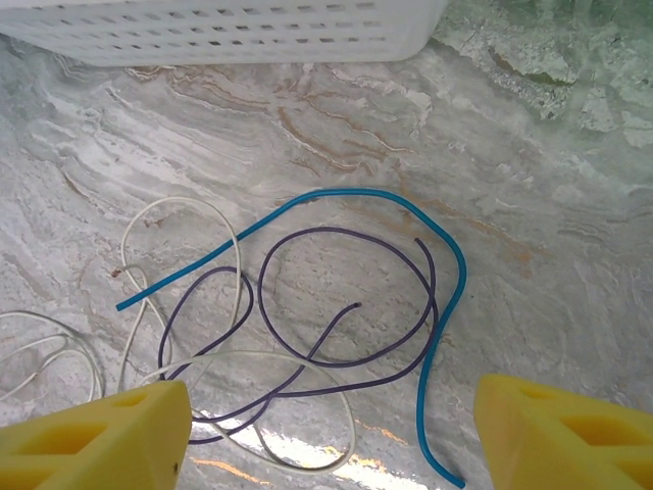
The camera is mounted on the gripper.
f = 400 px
Quick one: depth of the point at 314,276 (meters)? Return JSON.
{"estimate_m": 0.187}
Estimate the camera's range to the point at 471,308. Measure in meters. Return JSON.
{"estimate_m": 0.169}
How far does the camera sit from the point at 524,23 (meters)? Return JSON.
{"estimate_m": 0.181}
